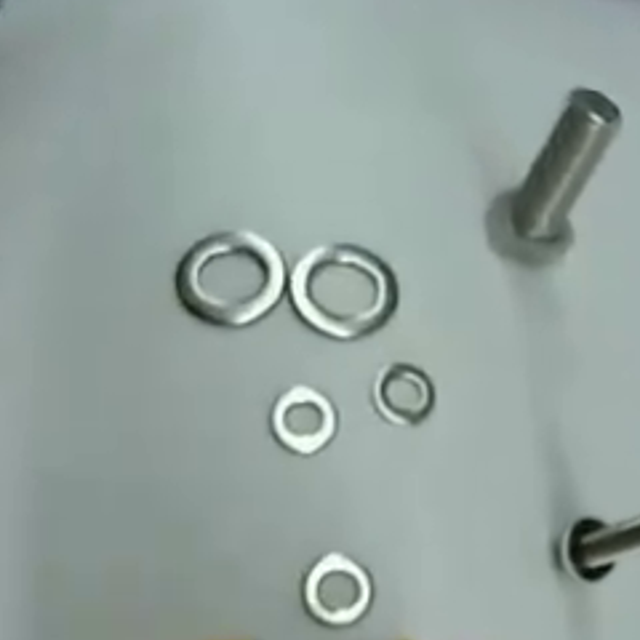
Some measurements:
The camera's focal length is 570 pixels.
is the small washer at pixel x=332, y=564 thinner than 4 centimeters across Yes.
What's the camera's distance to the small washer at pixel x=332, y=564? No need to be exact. Approx. 6 inches.
